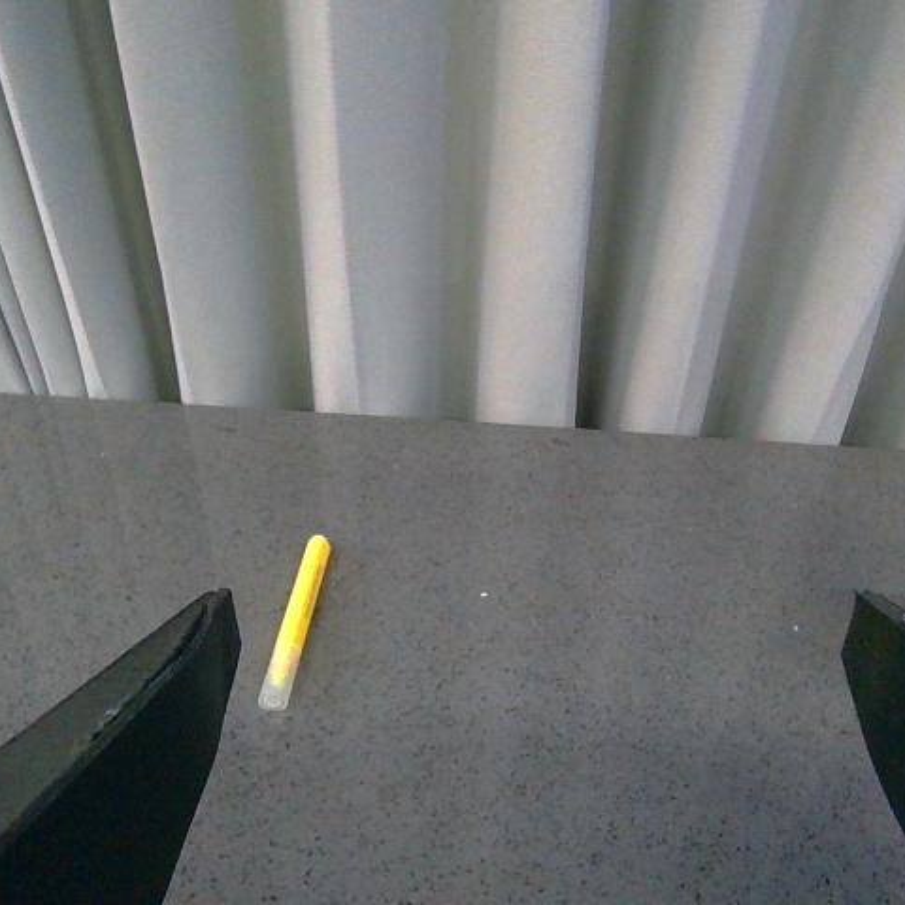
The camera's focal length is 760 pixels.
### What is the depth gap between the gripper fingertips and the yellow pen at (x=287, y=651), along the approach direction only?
230 millimetres along the approach axis.

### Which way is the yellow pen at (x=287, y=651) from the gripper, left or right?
Easy: left.

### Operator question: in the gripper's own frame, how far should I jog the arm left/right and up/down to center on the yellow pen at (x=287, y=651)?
It's 107 millimetres left and 227 millimetres down.

